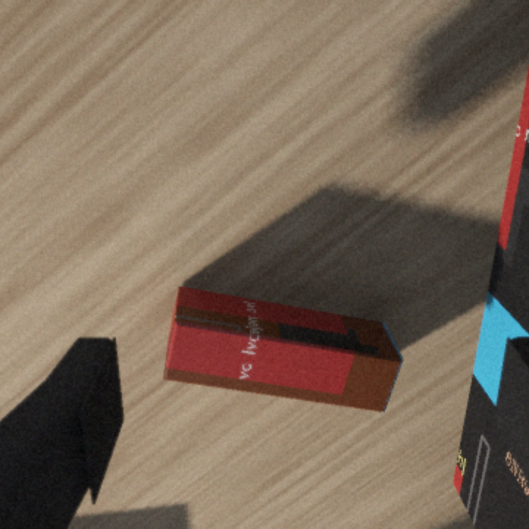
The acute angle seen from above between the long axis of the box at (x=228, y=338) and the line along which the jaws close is 13°.
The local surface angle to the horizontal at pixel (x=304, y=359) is 0°.
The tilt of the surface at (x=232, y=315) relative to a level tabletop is 90°.
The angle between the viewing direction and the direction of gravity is 23°.
